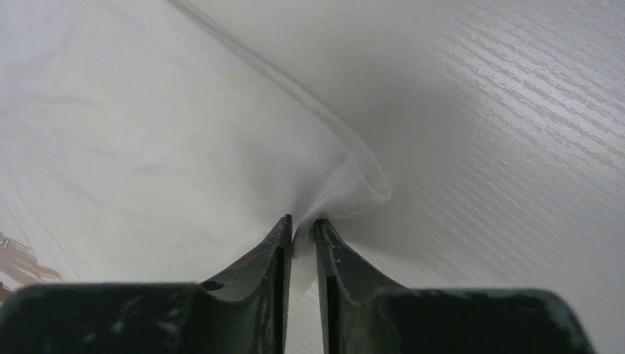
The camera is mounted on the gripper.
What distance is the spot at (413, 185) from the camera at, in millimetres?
130 mm
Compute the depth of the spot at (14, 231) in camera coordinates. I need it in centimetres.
24.5 cm
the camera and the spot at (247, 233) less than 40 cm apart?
yes
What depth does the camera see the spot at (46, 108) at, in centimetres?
20.1 cm
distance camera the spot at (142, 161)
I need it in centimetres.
18.1 cm
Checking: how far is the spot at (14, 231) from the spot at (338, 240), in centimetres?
27.6 cm
